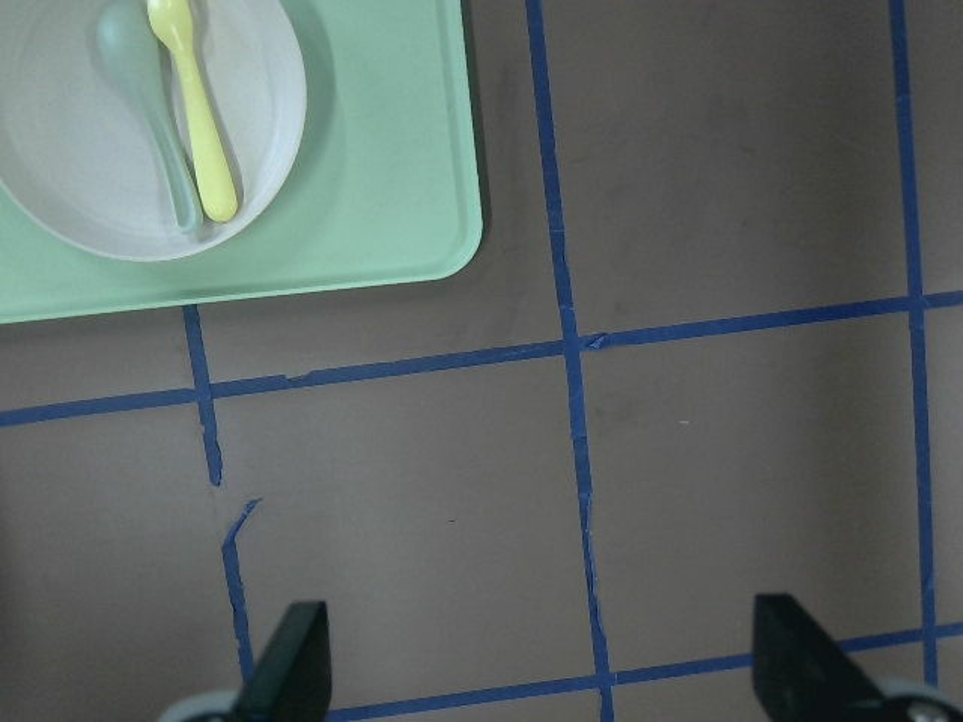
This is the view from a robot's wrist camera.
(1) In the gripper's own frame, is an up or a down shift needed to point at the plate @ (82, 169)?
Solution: up
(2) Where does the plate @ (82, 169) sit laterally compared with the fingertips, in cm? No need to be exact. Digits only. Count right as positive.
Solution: -27
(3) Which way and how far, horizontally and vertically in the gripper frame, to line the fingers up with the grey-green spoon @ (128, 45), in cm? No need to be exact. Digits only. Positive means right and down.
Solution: -23, -22
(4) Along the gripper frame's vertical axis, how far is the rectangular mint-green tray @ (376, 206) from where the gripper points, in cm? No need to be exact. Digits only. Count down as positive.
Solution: -13
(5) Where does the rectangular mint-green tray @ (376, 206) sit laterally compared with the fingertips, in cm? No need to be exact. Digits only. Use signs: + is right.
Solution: -8
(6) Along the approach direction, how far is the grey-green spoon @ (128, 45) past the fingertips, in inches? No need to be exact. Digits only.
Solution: 11
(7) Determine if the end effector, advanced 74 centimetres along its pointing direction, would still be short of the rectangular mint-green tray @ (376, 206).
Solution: no
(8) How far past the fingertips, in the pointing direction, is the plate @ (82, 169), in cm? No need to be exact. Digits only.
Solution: 29
